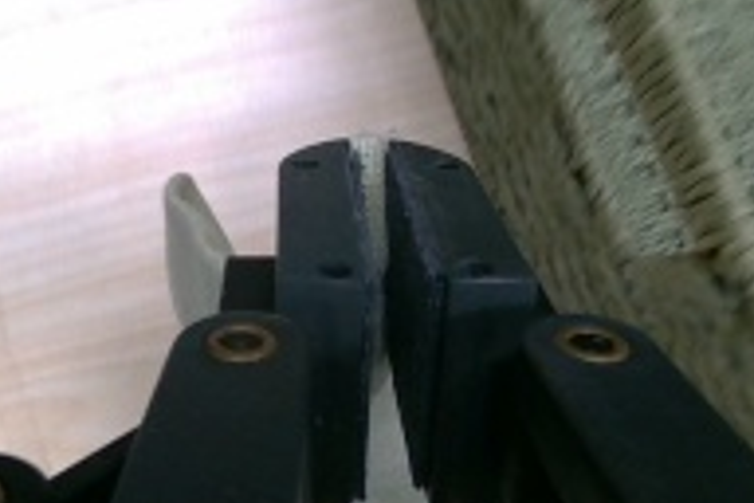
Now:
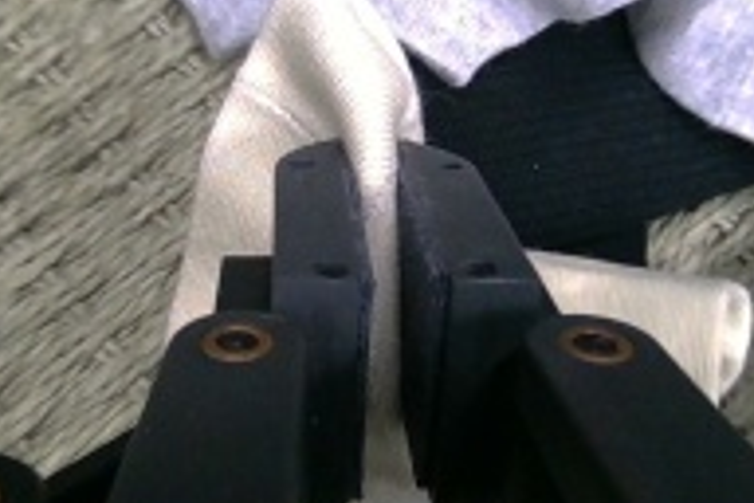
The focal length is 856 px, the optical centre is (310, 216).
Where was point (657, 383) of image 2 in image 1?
on the gripper
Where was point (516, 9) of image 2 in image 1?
out of view
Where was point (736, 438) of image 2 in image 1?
on the gripper
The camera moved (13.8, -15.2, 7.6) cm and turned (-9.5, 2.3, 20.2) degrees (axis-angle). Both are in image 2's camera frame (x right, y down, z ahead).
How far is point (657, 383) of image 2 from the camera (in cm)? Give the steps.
Match in image 1: it moves with the camera, so can't triangulate
Estimated depth ≈ 7.1 cm
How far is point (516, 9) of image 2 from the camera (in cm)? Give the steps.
Match in image 1: out of view, so can't triangulate
Estimated depth ≈ 16.9 cm
